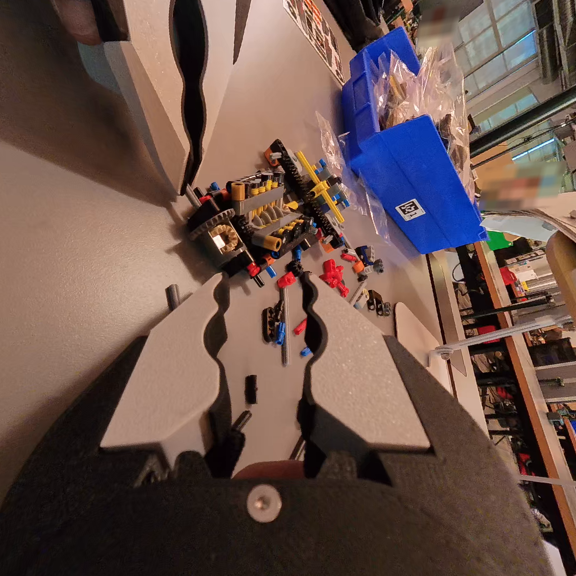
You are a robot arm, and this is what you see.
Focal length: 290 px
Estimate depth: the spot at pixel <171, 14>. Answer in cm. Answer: 11.4 centimeters
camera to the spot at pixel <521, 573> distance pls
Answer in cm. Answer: 4.6 centimeters
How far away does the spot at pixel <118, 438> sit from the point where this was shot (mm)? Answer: 58 millimeters
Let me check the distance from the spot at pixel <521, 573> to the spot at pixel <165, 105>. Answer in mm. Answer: 170 millimeters
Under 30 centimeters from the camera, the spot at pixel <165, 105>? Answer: yes
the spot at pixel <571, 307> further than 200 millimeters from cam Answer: yes
